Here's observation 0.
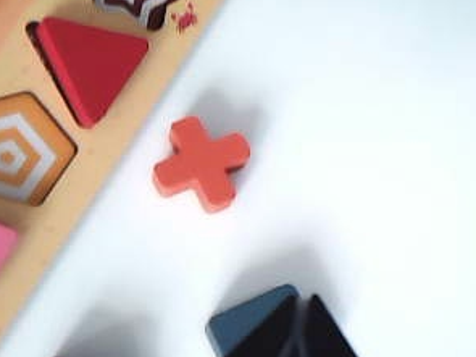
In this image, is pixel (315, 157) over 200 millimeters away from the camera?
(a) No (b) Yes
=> (b)
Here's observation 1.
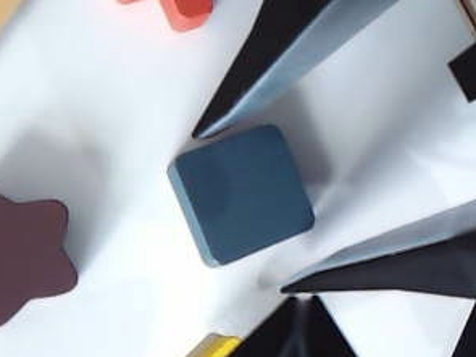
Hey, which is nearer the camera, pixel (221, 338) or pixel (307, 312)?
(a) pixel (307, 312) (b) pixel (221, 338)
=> (a)
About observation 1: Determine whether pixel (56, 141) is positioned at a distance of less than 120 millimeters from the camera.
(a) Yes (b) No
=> (b)
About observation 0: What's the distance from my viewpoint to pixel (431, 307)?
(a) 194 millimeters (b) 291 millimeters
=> (b)
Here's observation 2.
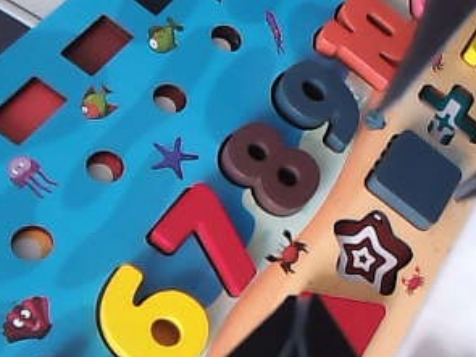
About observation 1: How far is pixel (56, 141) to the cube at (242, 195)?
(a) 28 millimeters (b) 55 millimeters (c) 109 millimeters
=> (b)
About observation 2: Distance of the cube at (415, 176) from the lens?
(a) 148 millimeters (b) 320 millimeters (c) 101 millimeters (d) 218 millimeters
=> (b)
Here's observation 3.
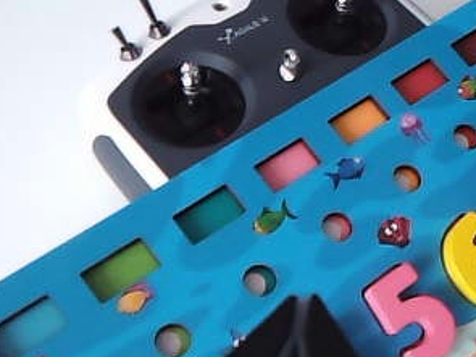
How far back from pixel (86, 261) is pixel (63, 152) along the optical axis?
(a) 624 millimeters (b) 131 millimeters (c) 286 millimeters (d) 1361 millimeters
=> (b)
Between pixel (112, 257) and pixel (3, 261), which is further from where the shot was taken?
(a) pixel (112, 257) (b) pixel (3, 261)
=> (b)
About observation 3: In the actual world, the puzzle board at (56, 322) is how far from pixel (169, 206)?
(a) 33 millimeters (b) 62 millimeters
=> (b)
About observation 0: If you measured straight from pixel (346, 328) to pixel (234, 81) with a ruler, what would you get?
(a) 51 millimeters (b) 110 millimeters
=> (b)
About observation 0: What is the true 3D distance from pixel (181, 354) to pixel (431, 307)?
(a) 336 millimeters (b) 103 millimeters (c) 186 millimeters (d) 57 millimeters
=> (b)
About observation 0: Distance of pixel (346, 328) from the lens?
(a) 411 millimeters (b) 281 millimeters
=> (b)
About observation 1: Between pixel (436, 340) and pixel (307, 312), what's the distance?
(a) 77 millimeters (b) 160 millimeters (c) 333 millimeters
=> (b)
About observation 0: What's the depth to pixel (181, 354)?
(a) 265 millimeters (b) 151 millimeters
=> (a)
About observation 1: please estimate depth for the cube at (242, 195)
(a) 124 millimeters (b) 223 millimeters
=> (b)
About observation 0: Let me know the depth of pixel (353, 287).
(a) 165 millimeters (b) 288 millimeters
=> (b)
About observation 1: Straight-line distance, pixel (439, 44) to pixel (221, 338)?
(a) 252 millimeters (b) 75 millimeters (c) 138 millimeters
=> (c)
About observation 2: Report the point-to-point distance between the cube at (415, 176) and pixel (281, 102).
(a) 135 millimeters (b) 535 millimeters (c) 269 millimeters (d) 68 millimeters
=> (d)
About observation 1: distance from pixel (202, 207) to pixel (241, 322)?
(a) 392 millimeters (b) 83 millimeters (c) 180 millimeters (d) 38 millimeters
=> (d)
